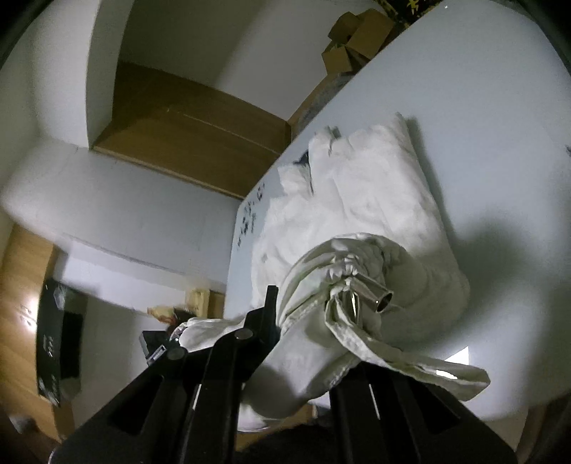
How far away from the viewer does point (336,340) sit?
In this image, the depth of point (336,340) is roughly 73 millimeters.

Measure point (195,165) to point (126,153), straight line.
A straight line from point (195,165) to point (126,153) would be 447 millimeters long.

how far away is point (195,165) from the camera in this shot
The camera depth at point (195,165) is 1196 millimeters.

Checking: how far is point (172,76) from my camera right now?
From the viewpoint of this photo, point (172,76) is 1398 millimeters away.

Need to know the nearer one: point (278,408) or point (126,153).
Of point (278,408) and point (126,153), the lower depth value goes to point (278,408).

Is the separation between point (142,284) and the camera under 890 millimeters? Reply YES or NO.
NO

